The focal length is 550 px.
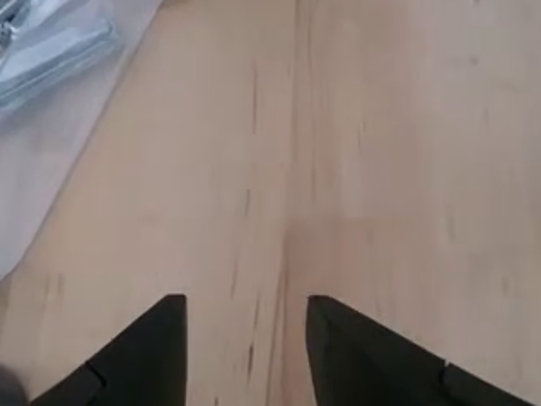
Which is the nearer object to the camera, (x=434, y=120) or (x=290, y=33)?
(x=434, y=120)

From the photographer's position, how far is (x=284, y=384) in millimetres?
166

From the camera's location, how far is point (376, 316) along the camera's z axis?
0.548 ft

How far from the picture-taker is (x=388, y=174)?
184 millimetres

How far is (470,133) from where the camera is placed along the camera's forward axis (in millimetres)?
183

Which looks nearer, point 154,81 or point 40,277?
point 40,277

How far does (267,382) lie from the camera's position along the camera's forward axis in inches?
6.57

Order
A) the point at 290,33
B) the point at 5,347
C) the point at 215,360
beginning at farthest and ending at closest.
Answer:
1. the point at 290,33
2. the point at 5,347
3. the point at 215,360

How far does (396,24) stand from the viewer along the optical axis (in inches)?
8.09

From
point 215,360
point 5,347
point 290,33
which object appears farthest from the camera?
point 290,33

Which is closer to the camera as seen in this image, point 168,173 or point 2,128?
point 168,173

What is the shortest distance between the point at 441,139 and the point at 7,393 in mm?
167

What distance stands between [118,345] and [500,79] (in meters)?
0.16

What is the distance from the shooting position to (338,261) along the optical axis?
0.579ft

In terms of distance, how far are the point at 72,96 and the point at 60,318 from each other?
0.292ft

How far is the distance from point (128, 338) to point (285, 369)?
94 mm

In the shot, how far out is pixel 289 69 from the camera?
0.21 metres

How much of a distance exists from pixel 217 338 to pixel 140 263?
4.1 centimetres

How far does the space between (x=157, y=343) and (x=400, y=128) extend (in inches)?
5.19

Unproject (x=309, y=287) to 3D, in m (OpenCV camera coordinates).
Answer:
(0.012, 0.027, 0.176)

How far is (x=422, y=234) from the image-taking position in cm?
17.4

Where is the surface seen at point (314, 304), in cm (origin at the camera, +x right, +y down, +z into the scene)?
(0.8, 1.8, 10.0)

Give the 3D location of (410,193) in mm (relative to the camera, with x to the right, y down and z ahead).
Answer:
(43, -3, 180)
